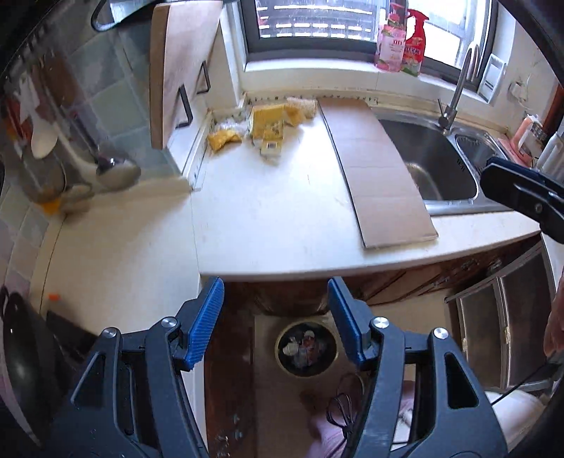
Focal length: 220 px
Give a pixel on a round bin, and its distance along the optical axis in centimetres. Write "absent" for anything that's not in the picture.
column 306, row 350, 89.1cm

Find how much deeper the steel sink @ column 437, row 166 is than pixel column 446, row 116 in this image. Use centimetres. Write "absent" for anything that's not in the picture.
I'd say 14.6cm.

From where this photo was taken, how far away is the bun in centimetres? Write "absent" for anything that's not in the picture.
absent

How far apart are the long cardboard sheet @ column 377, row 166 and pixel column 366, row 316 in real space, point to point in centimetres? Write "absent" for anything that's not in the picture.
Roughly 46.5cm.

